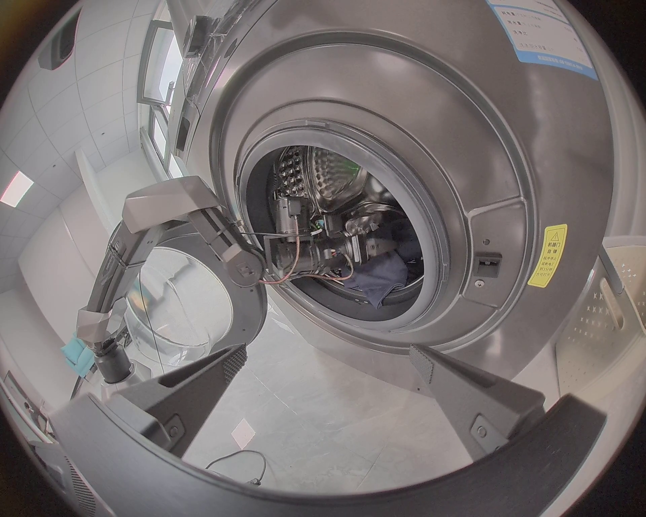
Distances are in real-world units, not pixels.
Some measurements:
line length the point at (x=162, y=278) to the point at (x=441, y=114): 46 cm
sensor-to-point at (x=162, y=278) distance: 27 cm
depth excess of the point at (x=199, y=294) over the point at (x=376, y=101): 23 cm
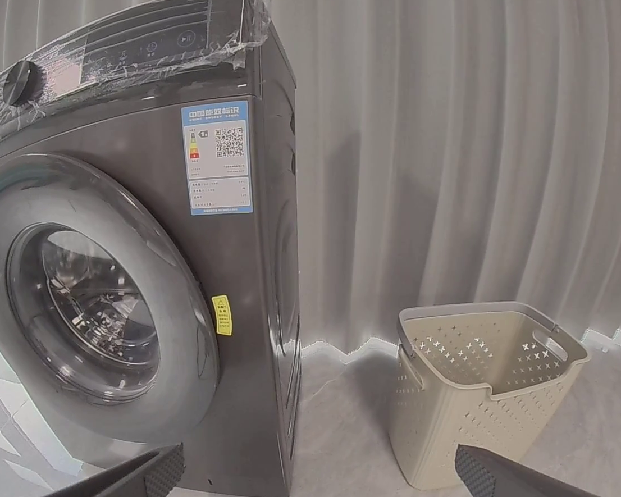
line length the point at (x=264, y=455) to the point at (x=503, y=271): 92 cm
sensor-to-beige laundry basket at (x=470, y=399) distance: 38 cm
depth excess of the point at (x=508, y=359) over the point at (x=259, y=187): 35 cm
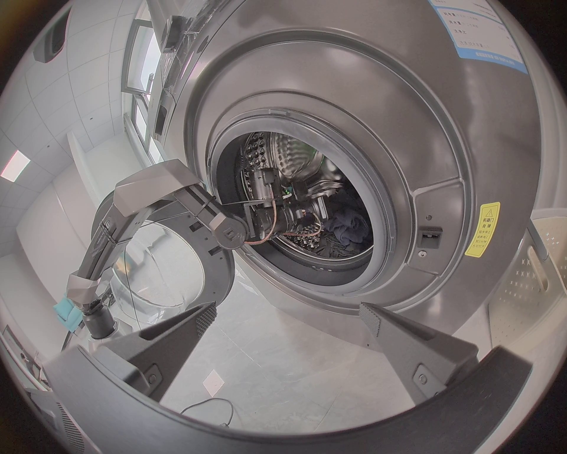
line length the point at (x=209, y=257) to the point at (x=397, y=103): 42 cm
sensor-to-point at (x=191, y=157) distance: 26 cm
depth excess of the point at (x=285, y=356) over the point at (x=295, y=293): 7 cm
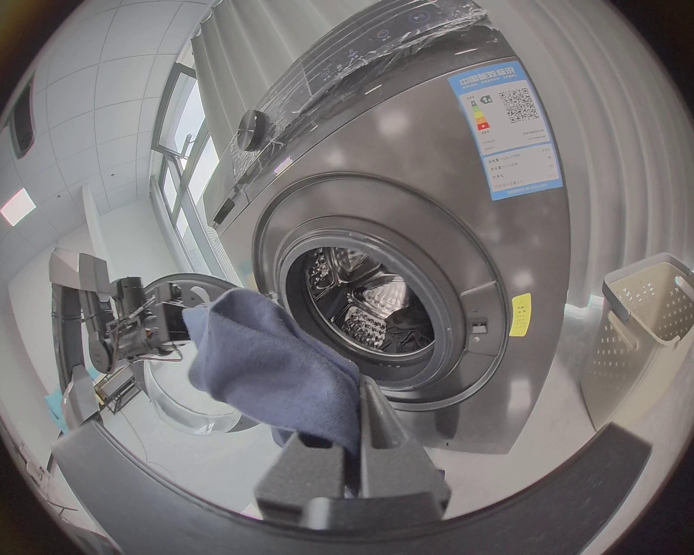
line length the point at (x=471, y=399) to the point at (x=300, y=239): 37 cm
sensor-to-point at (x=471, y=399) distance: 23 cm
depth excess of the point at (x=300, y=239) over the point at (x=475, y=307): 8 cm
